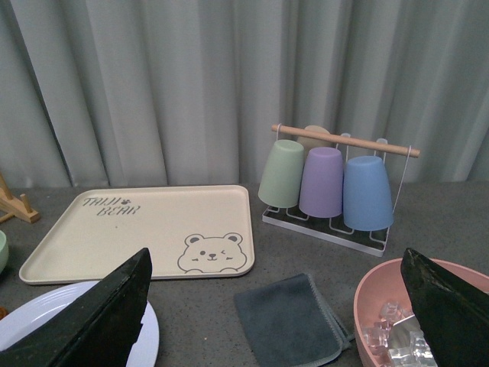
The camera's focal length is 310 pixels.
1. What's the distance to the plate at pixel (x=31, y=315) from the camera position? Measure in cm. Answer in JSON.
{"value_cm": 40.2}
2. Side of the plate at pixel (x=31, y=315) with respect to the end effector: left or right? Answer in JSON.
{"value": "left"}
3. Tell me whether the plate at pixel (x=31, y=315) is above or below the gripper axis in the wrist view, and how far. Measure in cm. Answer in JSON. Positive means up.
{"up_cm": -27.9}
